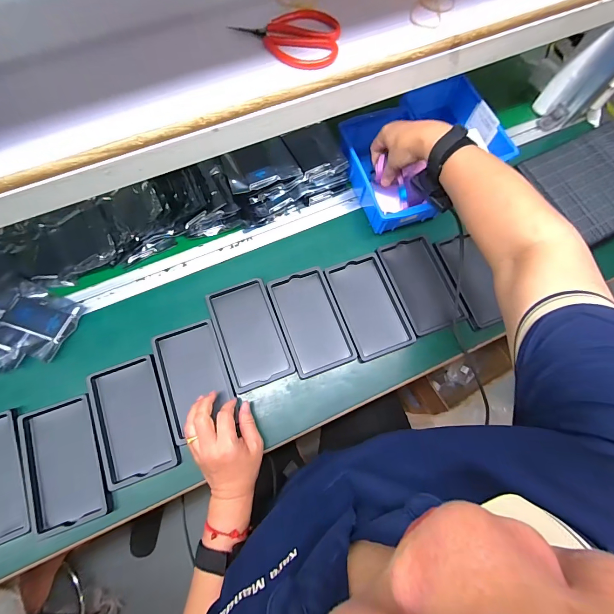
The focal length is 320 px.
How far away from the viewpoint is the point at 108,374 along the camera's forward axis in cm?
48.5

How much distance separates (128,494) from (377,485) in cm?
36.5

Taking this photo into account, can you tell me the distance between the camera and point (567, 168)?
0.495m

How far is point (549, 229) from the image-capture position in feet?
1.082

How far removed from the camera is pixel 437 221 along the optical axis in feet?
1.832

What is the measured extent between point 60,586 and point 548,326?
134.6 centimetres

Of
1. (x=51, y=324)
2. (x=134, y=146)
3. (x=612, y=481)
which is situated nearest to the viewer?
(x=612, y=481)

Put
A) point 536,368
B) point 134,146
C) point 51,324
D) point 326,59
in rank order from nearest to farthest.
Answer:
point 536,368 → point 134,146 → point 326,59 → point 51,324

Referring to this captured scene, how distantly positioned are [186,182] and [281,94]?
23.4 centimetres

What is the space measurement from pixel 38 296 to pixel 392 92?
0.590 meters

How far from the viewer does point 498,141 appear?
0.566m

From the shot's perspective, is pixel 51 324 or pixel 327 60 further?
pixel 51 324

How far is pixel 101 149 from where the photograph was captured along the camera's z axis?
0.319 m

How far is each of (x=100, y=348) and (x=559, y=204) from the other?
2.399 feet

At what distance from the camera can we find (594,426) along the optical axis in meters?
0.207

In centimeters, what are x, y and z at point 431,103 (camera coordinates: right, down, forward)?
(23.7, -38.8, 61.8)

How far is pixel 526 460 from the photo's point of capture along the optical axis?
0.728ft

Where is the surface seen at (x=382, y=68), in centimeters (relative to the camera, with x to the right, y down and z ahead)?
(8.8, -27.8, 37.9)

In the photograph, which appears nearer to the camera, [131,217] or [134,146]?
[134,146]

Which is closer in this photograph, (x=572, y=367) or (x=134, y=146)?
(x=572, y=367)

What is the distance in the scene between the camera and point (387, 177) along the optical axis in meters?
0.536

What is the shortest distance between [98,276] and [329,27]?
479mm

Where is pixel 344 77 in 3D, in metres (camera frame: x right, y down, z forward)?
(0.042, -0.259, 0.367)
